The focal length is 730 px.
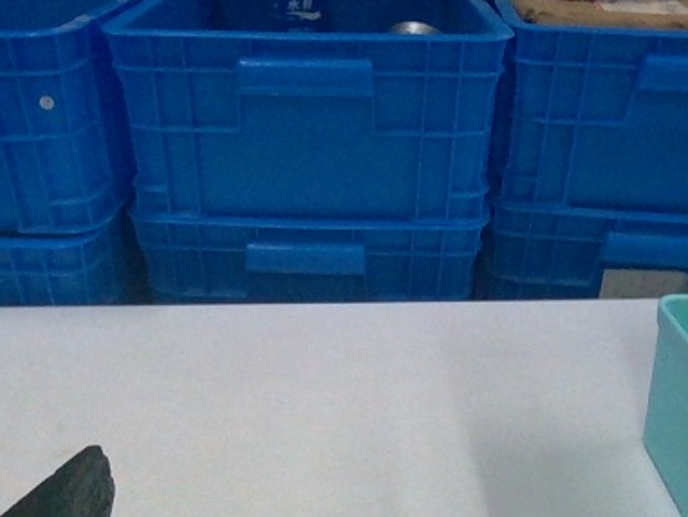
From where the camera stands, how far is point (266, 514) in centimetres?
40.9

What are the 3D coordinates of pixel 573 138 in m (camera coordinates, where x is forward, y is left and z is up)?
(0.629, -0.196, 0.102)

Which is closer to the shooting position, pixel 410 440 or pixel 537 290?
pixel 410 440

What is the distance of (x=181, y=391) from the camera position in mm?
509

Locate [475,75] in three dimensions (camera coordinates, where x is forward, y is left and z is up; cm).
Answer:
(56.9, -10.2, 14.1)

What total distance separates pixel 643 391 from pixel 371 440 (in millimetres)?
197

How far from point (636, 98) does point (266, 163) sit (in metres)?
0.310

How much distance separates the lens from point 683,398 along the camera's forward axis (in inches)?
15.31

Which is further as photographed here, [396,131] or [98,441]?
[396,131]

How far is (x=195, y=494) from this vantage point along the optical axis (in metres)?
0.424

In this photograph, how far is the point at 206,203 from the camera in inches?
24.75

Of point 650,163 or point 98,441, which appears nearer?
point 98,441

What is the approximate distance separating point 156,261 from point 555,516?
405 mm

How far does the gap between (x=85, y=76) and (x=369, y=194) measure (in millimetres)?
239

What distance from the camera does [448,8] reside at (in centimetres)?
85.3

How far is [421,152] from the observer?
23.60 inches

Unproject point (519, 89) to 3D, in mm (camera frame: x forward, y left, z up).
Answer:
(615, -146, 140)

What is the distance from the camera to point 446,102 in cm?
58.0

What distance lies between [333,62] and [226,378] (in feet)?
0.809

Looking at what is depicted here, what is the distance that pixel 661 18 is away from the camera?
2.316ft

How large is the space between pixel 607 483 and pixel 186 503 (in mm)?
247
